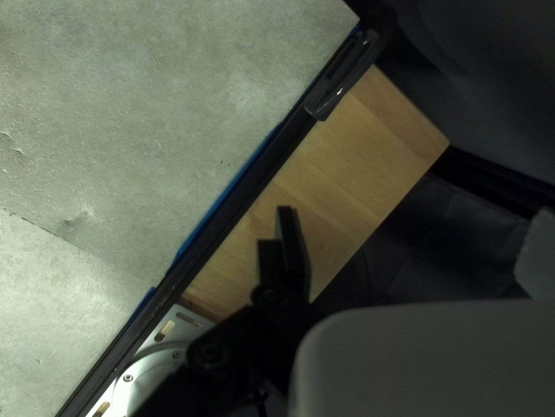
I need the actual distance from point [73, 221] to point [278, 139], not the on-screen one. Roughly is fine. 19 centimeters.
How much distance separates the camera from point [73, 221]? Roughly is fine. 35 centimeters.
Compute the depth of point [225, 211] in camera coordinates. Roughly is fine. 37 centimeters.
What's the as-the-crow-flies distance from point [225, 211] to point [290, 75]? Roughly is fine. 13 centimeters.
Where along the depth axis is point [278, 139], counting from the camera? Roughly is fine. 36 centimeters.
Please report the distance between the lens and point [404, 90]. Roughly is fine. 39 centimeters.
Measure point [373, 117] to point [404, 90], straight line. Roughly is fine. 4 centimeters.
